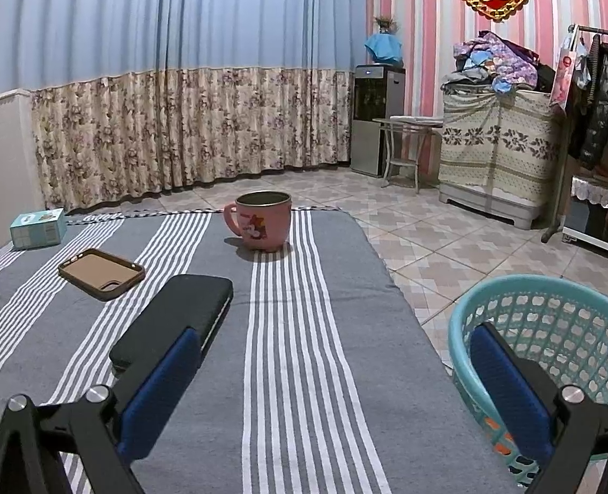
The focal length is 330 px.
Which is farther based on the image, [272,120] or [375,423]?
[272,120]

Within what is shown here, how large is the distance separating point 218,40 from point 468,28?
200.6 cm

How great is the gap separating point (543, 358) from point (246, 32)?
2.80 metres

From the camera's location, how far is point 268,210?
0.43 meters

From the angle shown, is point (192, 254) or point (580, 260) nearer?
point (192, 254)

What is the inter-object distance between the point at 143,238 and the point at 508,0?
9.080 feet

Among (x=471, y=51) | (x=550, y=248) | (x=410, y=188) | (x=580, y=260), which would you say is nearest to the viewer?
(x=580, y=260)

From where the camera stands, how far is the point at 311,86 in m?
2.73

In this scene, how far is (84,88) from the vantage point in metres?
1.74

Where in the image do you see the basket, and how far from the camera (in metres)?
[599,304], 0.271 metres

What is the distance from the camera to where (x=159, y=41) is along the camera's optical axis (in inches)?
75.16

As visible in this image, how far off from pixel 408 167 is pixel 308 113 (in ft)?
3.38

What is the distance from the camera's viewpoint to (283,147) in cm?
286.5

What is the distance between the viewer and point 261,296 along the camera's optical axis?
0.36 m

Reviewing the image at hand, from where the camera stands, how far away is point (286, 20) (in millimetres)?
2360

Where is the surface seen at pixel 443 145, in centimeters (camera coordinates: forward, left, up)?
(208.4, -96.8, 70.4)

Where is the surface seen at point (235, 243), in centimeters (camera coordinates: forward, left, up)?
(48.3, 10.2, 0.5)

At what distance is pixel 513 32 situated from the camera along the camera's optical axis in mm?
1693
